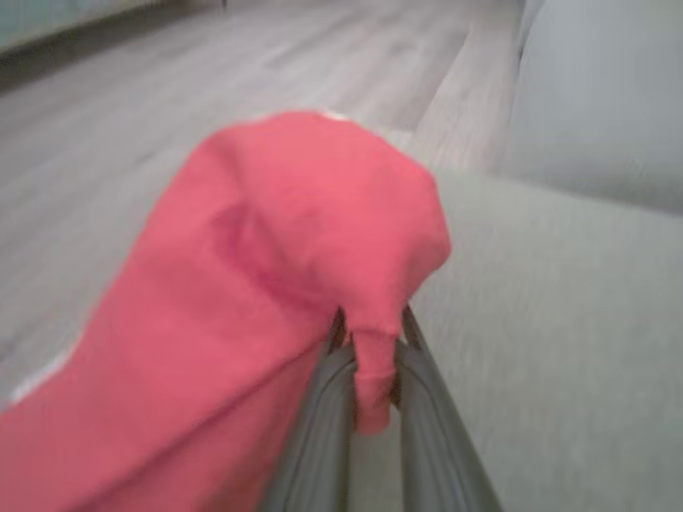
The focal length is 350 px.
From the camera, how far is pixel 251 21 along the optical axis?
2.017 m

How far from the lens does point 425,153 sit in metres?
1.000

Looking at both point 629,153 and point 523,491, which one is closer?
point 523,491

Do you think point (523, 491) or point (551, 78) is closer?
point (523, 491)

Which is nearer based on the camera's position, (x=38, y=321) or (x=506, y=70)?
(x=38, y=321)

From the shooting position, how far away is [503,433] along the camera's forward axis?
0.120 metres

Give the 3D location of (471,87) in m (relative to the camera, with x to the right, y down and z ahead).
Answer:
(0.508, -0.662, 1.336)

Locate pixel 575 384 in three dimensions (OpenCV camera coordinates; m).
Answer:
(0.095, 0.052, 0.130)

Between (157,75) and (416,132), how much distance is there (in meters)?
1.112

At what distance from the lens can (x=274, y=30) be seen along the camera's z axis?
1.895m

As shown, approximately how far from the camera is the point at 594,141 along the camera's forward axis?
0.356 meters

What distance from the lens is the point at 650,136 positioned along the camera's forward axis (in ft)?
1.091

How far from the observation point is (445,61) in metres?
1.538

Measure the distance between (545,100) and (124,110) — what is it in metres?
1.312

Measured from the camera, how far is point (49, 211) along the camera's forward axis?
88.3cm

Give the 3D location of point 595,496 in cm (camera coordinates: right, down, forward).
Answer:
(8.5, 8.1, 10.2)

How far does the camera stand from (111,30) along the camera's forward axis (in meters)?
1.997

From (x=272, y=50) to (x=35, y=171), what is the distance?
1092mm

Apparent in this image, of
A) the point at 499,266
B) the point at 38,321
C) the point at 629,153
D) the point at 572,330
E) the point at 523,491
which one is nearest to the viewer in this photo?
the point at 523,491

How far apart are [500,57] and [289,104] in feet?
3.483

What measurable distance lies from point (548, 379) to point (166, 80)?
1675mm

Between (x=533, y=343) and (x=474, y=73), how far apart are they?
160.3 cm

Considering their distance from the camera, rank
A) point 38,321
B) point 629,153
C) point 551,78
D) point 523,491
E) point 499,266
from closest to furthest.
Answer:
point 523,491, point 499,266, point 629,153, point 551,78, point 38,321
